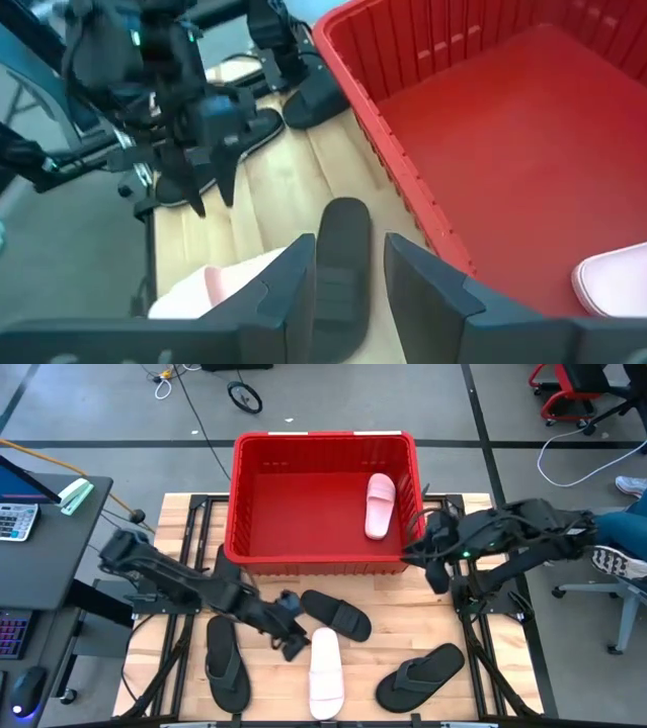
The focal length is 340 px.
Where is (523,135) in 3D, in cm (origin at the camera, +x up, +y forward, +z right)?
(7.3, 53.2, 31.4)

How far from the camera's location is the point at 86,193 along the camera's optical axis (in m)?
2.022

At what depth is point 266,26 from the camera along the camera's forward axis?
2.082 feet

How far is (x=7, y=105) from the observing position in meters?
2.876

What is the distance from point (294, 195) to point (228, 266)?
6.39 inches

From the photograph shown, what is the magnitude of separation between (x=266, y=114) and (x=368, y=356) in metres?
0.483

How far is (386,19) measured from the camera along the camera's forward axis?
0.526 m

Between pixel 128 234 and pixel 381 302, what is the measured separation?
170.8 cm

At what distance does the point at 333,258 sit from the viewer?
1.577 ft

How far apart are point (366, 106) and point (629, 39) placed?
43.0cm

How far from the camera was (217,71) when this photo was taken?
2.768 feet

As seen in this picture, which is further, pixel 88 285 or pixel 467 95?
pixel 88 285

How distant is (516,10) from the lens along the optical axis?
592mm

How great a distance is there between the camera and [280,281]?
0.071m

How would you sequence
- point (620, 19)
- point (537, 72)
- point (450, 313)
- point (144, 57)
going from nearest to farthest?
point (450, 313), point (144, 57), point (620, 19), point (537, 72)

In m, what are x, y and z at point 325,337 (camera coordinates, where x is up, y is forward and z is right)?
(-0.199, 0.431, 0.003)

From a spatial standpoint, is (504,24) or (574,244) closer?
(574,244)

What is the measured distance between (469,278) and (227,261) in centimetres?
53.4

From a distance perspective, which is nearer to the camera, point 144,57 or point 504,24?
point 144,57

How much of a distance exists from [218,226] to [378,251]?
286mm

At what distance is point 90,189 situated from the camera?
202.5 cm

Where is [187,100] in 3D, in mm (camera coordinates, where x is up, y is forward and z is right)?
(85, 351, -140)

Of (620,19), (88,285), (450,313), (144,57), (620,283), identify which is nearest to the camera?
(450,313)
